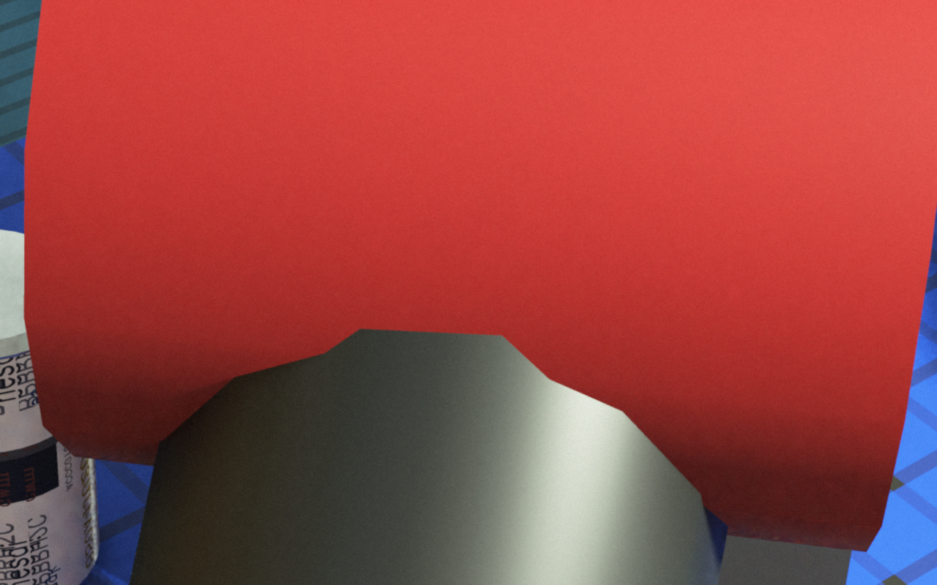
Query: how much deeper in the frame is the spot at (3,221) than the spot at (488,300)
(A) 1.200 meters
(B) 0.799 meters
Result: B
Query: The spot at (744,578) or the spot at (165,311): which one is farther away from the camera?
(A) the spot at (165,311)
(B) the spot at (744,578)
Result: B
Query: From the spot at (488,300), how far is the spot at (52,502)?
(A) 5.434 meters
(B) 2.636 meters
(C) 0.620 meters
(D) 1.279 meters
Result: C
Query: For this image, determine the depth of the spot at (52,502).
(A) 0.948 meters
(B) 2.020 meters
(C) 0.445 meters
(D) 0.209 meters
Result: A
Query: From the camera's point of view, how much farther is the spot at (28,73) than the spot at (689,259)?
(A) 2.035 meters
(B) 3.722 meters
Result: A
Query: Let me check the distance from the spot at (28,73) to the spot at (3,221).
(A) 1.909 meters
(B) 1.253 meters
Result: B
